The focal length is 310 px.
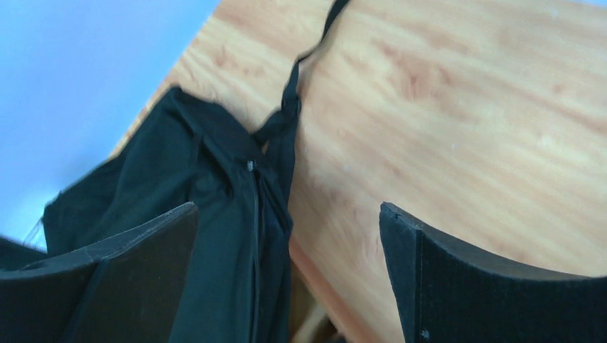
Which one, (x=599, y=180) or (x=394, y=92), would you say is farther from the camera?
(x=394, y=92)

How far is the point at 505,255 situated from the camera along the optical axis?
0.295 meters

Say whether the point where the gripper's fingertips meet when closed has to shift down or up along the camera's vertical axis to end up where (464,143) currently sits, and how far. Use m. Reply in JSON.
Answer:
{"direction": "up", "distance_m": 0.049}

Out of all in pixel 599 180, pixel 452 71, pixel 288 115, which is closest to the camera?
pixel 599 180

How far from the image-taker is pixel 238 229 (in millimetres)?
308

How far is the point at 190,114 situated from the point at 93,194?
0.189m

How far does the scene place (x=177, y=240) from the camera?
0.403ft

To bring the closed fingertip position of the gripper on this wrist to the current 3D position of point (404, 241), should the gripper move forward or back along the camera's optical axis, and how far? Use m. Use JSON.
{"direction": "back", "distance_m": 0.036}

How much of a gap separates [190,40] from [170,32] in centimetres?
4.0

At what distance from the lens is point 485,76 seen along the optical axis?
0.345 m

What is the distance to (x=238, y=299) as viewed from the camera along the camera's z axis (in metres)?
0.281

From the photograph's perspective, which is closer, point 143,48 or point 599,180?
point 599,180

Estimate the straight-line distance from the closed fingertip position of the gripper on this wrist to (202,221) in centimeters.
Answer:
21.1

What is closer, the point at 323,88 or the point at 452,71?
the point at 452,71

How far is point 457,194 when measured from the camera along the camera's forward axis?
1.070 ft

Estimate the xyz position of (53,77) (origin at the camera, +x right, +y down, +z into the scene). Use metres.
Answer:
(-0.424, -0.158, 0.522)

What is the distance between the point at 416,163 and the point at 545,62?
16.8cm

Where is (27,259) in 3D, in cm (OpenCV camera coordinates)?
(-29.8, 9.9, 33.3)

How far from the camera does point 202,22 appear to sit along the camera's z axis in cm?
61.4

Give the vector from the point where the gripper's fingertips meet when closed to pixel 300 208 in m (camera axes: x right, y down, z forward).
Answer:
(0.006, 0.031, 0.252)

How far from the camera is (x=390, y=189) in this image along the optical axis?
358 mm

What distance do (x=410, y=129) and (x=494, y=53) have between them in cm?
12.5

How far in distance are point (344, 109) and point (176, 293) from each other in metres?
0.336

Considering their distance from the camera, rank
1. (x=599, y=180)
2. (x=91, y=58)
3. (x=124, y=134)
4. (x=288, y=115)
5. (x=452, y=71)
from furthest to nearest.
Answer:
(x=124, y=134) → (x=91, y=58) → (x=288, y=115) → (x=452, y=71) → (x=599, y=180)

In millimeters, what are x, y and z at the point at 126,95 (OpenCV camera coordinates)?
(-348, -148, 610)

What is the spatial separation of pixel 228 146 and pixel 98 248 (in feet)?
0.861

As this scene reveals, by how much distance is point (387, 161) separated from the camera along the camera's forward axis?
368 millimetres
